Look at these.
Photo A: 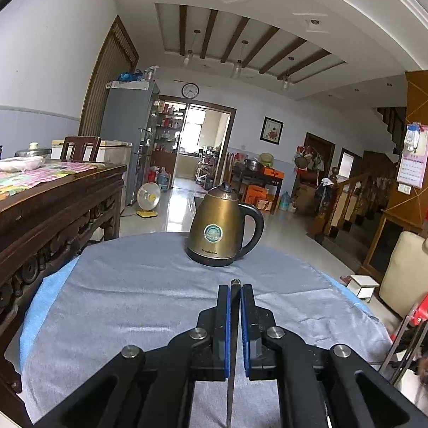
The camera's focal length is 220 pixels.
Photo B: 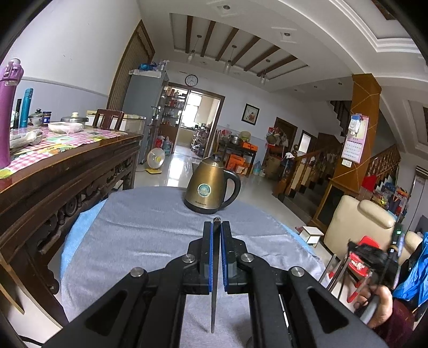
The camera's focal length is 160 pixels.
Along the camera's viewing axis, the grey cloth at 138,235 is 404 mm out.
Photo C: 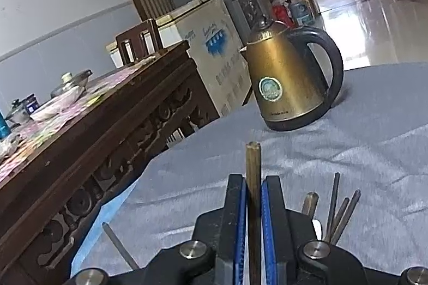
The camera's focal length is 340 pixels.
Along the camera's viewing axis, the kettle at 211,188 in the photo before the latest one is 625 mm out.
